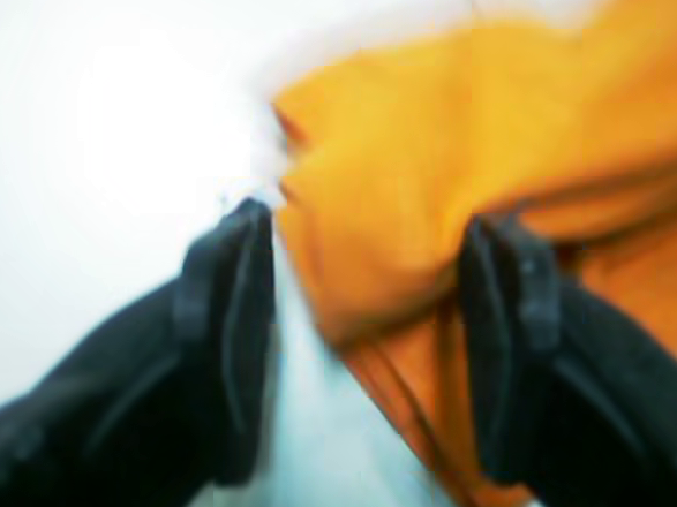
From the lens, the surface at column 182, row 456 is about 3 in away.
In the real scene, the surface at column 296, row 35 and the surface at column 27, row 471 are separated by 5 in, point to point.
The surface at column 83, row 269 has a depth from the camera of 6 in.
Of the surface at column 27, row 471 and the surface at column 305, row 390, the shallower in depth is the surface at column 27, row 471.
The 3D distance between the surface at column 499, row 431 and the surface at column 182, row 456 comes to 2 in.
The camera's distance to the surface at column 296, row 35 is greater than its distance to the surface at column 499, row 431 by 3 in.
